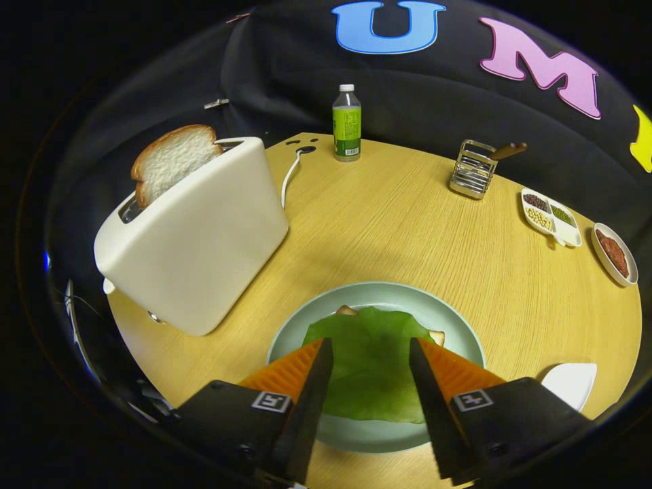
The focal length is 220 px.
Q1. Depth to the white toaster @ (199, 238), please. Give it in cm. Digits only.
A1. 18.9

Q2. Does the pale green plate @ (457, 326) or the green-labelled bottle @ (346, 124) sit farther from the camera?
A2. green-labelled bottle

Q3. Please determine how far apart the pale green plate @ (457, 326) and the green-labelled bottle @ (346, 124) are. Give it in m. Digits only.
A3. 0.471

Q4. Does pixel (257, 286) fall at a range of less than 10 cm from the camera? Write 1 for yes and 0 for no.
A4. 0

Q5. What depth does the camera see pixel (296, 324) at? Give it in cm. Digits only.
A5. 20.7

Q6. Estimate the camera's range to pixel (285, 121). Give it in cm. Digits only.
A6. 73.7

